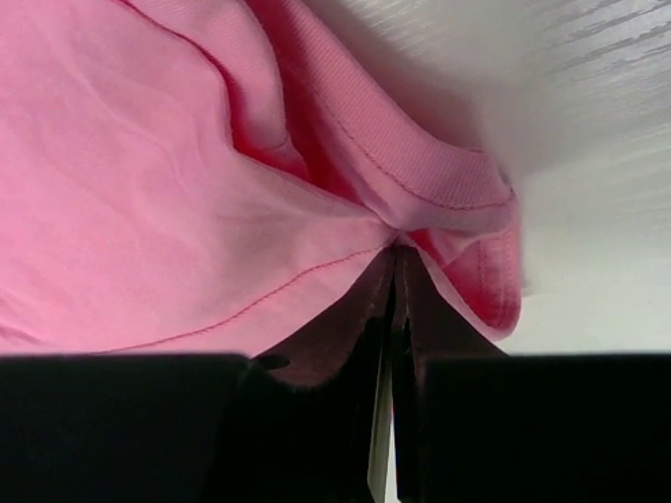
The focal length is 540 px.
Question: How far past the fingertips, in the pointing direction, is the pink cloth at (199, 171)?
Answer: 1.1 cm

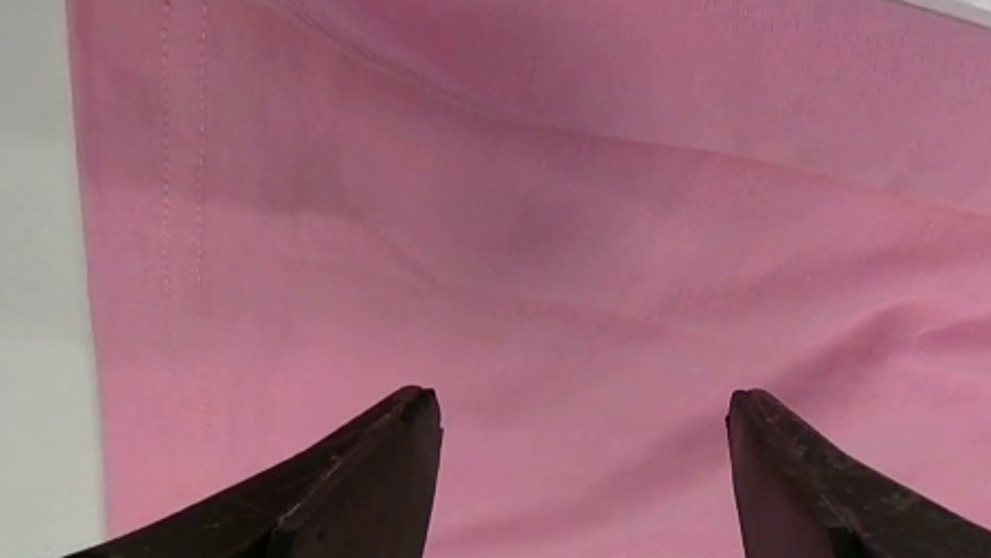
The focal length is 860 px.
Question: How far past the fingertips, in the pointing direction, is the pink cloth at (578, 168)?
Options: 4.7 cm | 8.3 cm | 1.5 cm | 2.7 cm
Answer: 4.7 cm

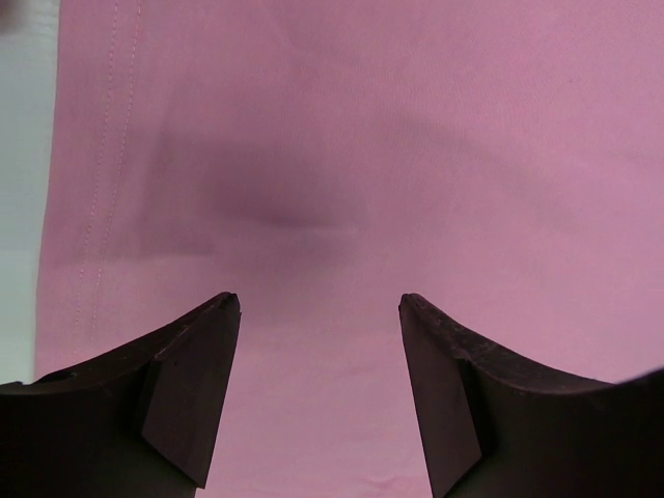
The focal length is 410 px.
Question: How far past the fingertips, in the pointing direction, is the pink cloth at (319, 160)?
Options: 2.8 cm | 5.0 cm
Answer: 5.0 cm

